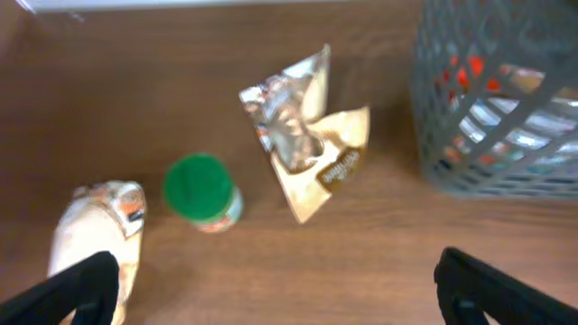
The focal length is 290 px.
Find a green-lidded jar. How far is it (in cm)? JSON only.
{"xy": [203, 197], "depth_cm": 28.8}
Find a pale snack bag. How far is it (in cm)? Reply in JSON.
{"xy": [313, 143], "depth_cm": 35.8}
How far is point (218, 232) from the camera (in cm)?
35.4
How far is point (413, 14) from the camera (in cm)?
50.2
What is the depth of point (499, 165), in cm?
24.0
